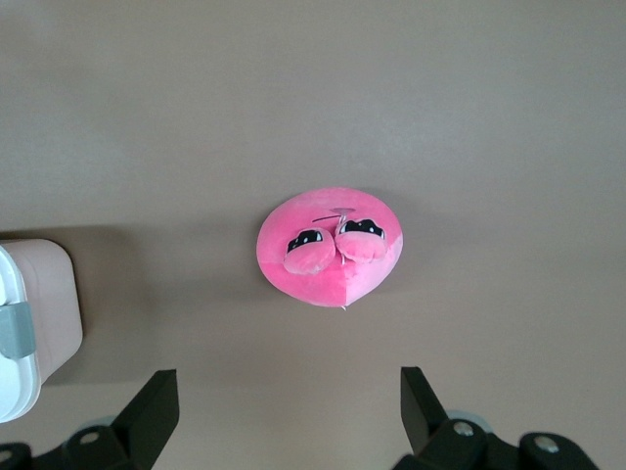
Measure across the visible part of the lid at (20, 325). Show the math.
Actual size ≈ 17.9 cm
Opposite edges: (20, 274), (20, 415)
Size in pixels = 415 - 274 = 141 px
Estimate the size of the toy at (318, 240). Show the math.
Actual size ≈ 17.1 cm
Opposite edges: (266, 220), (391, 269)
Size in pixels = sqrt((391 - 266)^2 + (269 - 220)^2) = 134 px
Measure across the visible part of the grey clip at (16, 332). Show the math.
Actual size ≈ 6.3 cm
Opposite edges: (13, 305), (19, 358)
Size in pixels = sqrt((19 - 13)^2 + (358 - 305)^2) = 53 px
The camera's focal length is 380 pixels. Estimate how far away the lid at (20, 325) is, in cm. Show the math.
Depth = focal length * actual size / size in pixels = 380 * 17.9 / 141 = 48.2 cm
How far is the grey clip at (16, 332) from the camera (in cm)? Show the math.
Depth = focal length * actual size / size in pixels = 380 * 6.3 / 53 = 45.2 cm
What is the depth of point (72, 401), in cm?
62.8
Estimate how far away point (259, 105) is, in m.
0.541
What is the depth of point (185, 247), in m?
0.579
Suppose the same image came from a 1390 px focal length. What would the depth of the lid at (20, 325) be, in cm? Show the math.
Depth = focal length * actual size / size in pixels = 1390 * 17.9 / 141 = 176.5 cm
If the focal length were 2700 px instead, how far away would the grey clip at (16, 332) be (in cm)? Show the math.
Depth = focal length * actual size / size in pixels = 2700 * 6.3 / 53 = 320.9 cm
